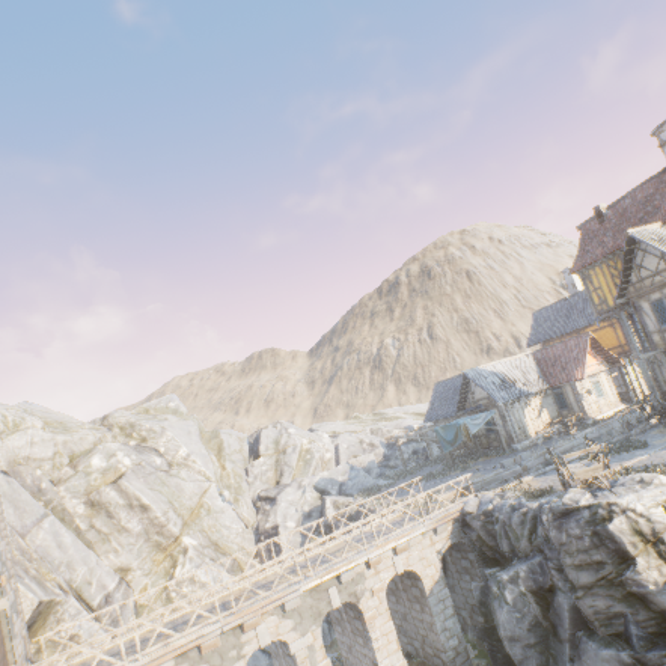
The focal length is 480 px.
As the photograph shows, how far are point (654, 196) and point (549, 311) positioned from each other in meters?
18.8

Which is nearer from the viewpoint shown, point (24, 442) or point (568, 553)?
point (568, 553)

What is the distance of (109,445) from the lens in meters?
33.7

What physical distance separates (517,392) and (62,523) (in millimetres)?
30271

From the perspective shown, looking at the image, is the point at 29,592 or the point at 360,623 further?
the point at 29,592

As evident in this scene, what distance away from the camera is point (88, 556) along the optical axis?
26817 mm

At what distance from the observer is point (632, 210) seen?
26.3 metres

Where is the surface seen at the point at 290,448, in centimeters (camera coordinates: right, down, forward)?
(-357, 1013, 4166)

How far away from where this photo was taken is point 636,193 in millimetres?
26600

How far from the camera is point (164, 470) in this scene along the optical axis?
114 feet

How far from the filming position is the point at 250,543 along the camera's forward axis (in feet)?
114

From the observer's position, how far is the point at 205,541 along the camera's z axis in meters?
32.5

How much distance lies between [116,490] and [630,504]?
28839mm

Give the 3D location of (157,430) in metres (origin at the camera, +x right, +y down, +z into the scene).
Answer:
(-13.60, 7.76, 38.35)

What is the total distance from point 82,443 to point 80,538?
7378 mm

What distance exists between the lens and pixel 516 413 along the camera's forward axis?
111ft

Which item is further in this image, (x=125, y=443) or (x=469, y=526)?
(x=125, y=443)

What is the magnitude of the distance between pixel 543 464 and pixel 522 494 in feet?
29.3

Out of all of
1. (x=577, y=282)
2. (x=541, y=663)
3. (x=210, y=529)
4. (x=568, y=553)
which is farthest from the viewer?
(x=577, y=282)

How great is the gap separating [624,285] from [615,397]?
14.6 metres

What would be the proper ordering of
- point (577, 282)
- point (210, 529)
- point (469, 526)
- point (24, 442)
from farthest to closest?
point (577, 282)
point (210, 529)
point (24, 442)
point (469, 526)

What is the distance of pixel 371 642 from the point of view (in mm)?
18458

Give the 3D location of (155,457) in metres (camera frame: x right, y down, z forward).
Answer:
(-12.79, 9.22, 35.68)
